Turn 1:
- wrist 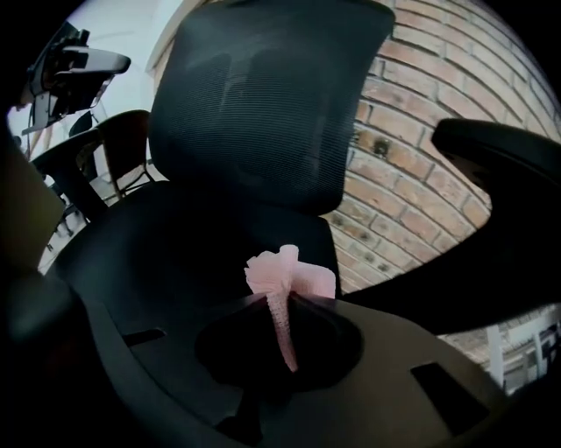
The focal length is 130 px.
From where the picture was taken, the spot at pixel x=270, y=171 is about 9 inches away.
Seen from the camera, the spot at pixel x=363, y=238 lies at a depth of 13 inches.
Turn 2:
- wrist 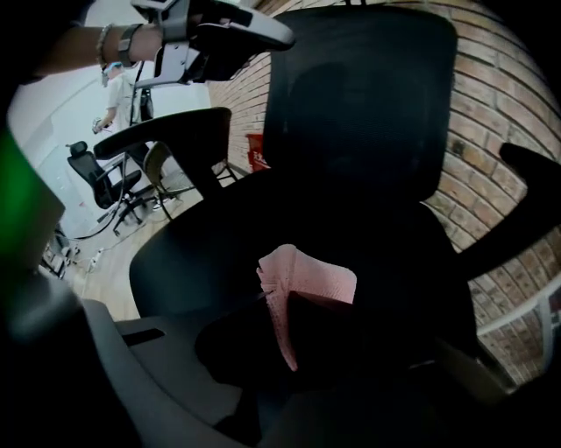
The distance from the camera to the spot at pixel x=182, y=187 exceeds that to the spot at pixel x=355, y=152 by 10 inches.
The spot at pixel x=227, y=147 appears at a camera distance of 24 inches.
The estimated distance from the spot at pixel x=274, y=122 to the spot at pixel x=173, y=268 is 14 inches.
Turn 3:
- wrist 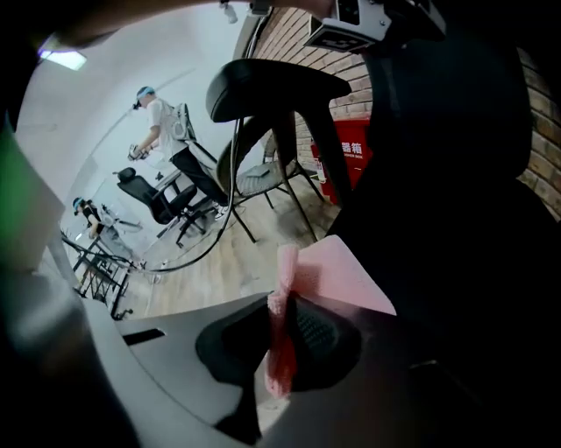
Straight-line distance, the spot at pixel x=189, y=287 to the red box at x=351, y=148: 50 inches.
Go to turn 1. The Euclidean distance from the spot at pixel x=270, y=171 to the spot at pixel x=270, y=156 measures 1 inch.
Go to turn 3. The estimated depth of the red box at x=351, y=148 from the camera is 18 inches.
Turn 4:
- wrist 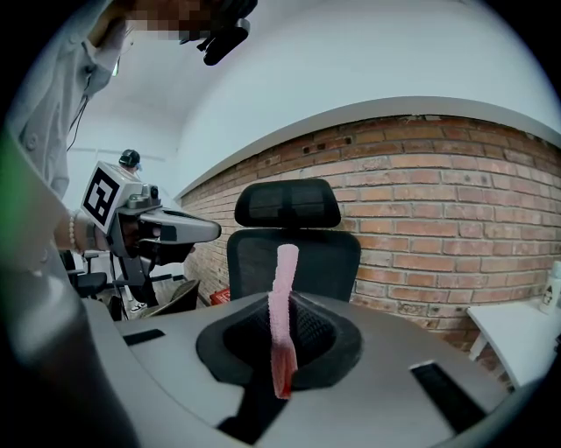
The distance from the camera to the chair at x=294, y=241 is 21 inches.
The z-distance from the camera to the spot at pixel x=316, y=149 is 22 inches.
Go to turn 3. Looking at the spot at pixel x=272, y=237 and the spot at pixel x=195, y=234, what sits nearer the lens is the spot at pixel x=272, y=237.
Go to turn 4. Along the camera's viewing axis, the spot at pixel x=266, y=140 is 23 inches out.
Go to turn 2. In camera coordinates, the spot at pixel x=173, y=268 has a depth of 6 inches.
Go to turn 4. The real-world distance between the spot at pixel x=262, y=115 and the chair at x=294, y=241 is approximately 26 inches.
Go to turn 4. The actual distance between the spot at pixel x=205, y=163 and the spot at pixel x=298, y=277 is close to 45 inches.
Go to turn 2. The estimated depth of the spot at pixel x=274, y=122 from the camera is 11 inches.
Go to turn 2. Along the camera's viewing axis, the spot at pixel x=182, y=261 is 6 inches out.
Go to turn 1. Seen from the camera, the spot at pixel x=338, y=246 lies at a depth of 16 inches.
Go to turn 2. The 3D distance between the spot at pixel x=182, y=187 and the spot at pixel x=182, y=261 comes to 21 inches.
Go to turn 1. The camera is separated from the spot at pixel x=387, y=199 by 10 inches.
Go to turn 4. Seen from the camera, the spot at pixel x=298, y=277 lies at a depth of 19 inches.
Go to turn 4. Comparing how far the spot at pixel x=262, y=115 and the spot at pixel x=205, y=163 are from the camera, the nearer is the spot at pixel x=262, y=115.
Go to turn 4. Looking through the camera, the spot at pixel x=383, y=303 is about 15 inches away.
